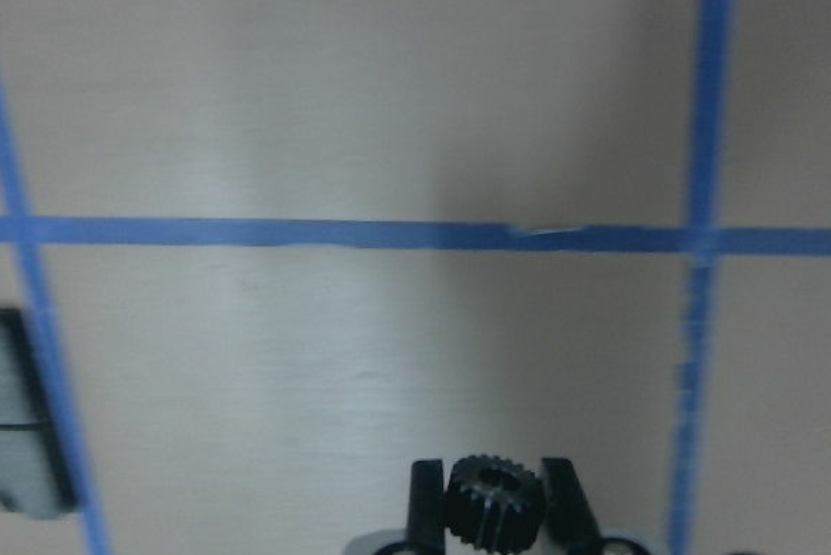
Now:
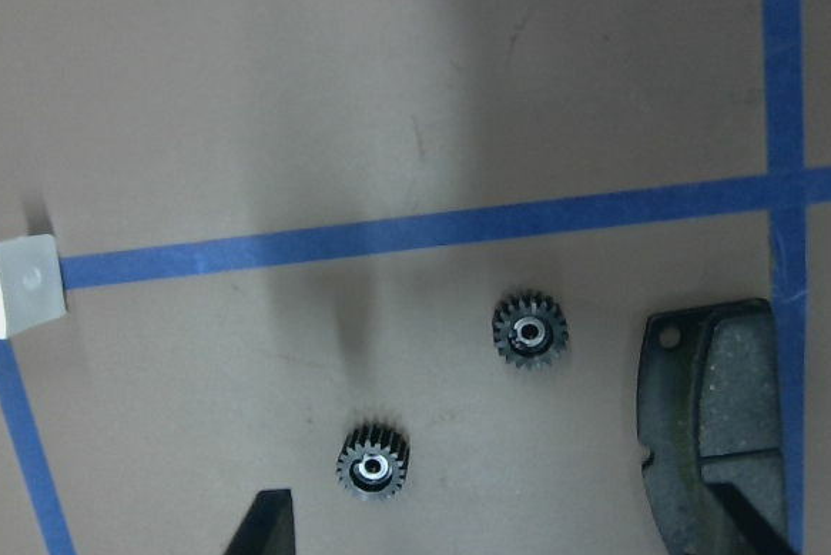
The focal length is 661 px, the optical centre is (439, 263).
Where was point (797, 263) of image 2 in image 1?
[39, 286]
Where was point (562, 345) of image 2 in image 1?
out of view
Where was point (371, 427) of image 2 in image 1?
out of view
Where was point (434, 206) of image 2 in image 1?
out of view
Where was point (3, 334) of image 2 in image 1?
out of view
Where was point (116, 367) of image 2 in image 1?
out of view
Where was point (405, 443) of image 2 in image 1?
out of view
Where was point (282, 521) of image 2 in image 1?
on the gripper
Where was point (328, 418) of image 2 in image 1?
out of view
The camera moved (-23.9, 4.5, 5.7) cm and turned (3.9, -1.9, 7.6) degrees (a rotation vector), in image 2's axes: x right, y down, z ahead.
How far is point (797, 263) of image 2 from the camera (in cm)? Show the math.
Same point in image 1: (39, 286)
Lens distortion: small
Without the rotation = (39, 286) rotated by (-3.9, 1.9, -7.6) degrees = (75, 381)
Parallax in x = 75 - 797 = -722 px
Pixels from centre = 75 - 439 = -364 px
Depth = (focal length * move right - pixels from centre * move ahead) / parallax = (661 * (-23.9) - (-364) * 5.7) / (-722) = (-15797.9 - (-2074.8)) / (-722) = -13723.1 / (-722) = 19.0 cm
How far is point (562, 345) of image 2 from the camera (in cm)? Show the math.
Same point in image 1: out of view, so can't triangulate
Estimated depth ~ 19.5 cm
